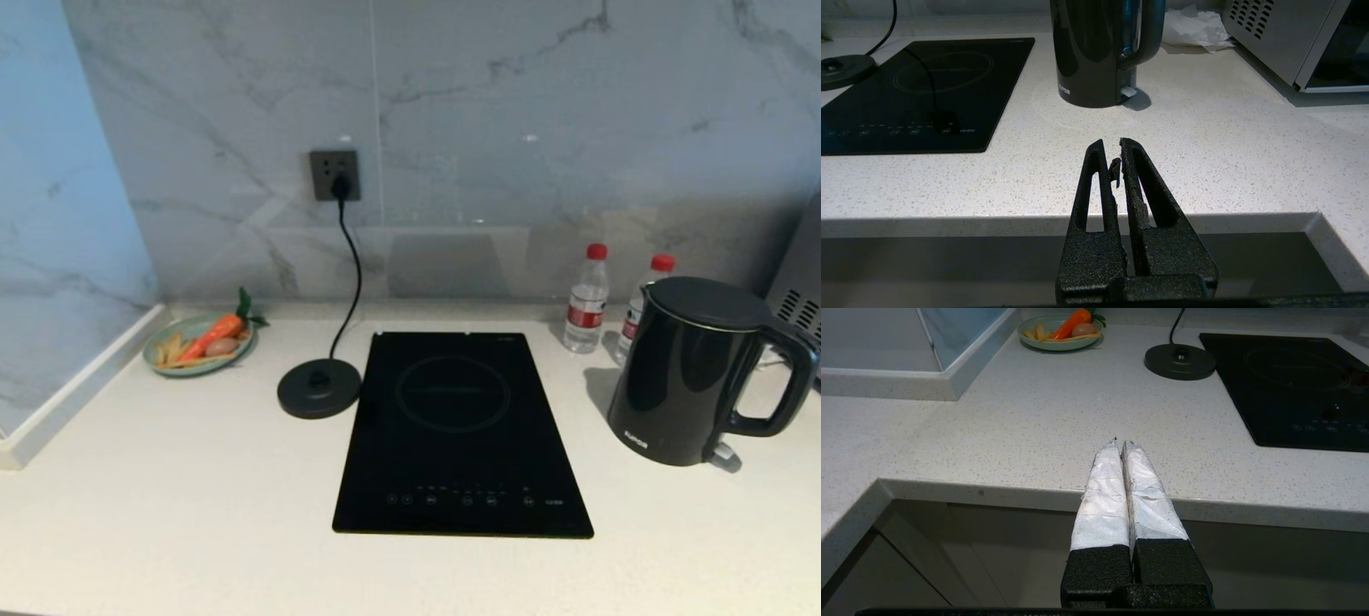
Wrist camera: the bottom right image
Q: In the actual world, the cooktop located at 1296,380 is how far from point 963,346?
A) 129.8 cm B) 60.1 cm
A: B) 60.1 cm
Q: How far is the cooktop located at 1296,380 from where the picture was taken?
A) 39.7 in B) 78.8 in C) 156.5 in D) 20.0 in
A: D) 20.0 in
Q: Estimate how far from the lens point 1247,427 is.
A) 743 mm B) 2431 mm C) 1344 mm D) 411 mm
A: D) 411 mm
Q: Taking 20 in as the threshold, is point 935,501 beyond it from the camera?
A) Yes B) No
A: B) No
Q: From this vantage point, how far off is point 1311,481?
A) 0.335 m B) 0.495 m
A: A) 0.335 m
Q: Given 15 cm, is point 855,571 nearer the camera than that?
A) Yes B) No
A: B) No
